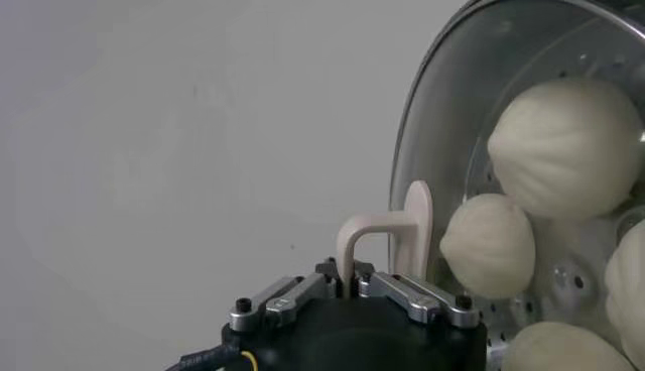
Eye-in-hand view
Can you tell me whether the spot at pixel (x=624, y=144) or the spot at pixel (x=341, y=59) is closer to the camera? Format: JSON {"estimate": "spot at pixel (x=624, y=144)"}
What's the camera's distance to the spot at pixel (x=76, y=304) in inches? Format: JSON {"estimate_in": 20.6}
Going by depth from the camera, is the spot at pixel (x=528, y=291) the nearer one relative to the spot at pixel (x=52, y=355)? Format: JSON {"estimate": true}
